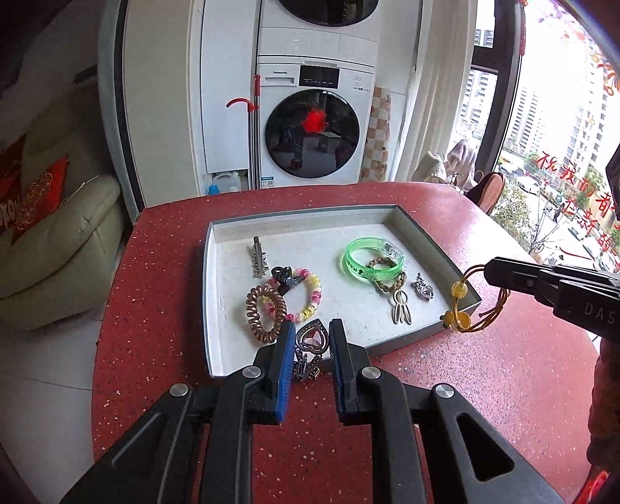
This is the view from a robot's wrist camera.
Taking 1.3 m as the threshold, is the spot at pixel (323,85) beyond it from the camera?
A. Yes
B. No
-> B. No
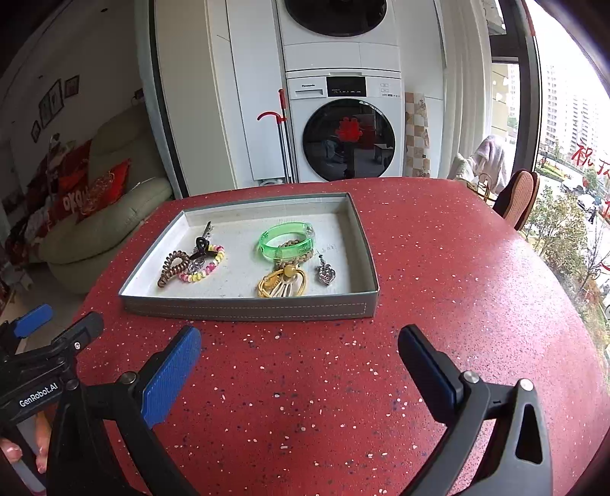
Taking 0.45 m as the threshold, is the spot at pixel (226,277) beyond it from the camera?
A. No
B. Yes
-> A. No
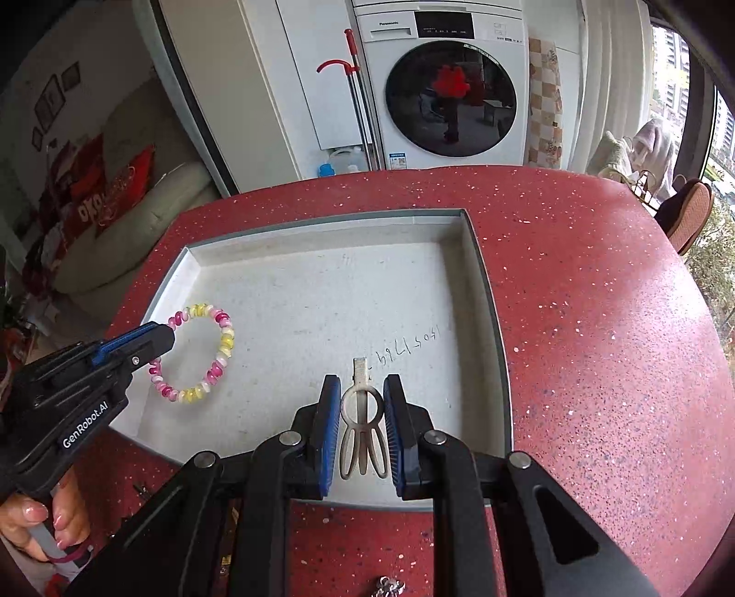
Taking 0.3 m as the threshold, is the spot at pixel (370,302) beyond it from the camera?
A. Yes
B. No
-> B. No
